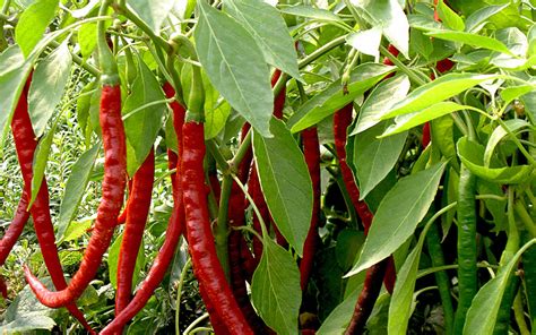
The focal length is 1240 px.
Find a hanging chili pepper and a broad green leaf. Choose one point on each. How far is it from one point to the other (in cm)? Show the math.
Hanging chili pepper: pixel (352, 187), depth ≈ 98.9 cm
Broad green leaf: pixel (285, 182), depth ≈ 90.5 cm
Gap in the image plane ≈ 5.5 cm
Depth gap = 98.9 − 90.5 = 8.4 cm
Straight-line distance = √(gap in the image plane² + depth gap²) = √(5.5² + 8.4²) = 10.0 cm
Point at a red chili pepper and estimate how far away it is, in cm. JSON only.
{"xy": [104, 207], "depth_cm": 87.5}
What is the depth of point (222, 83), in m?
0.744
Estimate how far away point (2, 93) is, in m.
0.816
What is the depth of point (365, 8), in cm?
89.1
